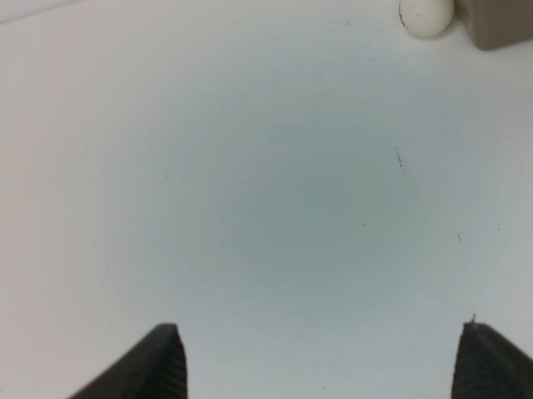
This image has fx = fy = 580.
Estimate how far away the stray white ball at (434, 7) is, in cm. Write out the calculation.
Real size ≈ 3.8 cm
Edge pixels: (399, 7), (454, 7)
Size in pixels = 454 - 399 = 55 px
Depth = focal length × real size / size in pixels = 580 × 3.8 / 55 = 40.1 cm
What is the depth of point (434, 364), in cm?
32.5
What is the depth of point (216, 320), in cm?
35.8
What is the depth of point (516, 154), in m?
0.381
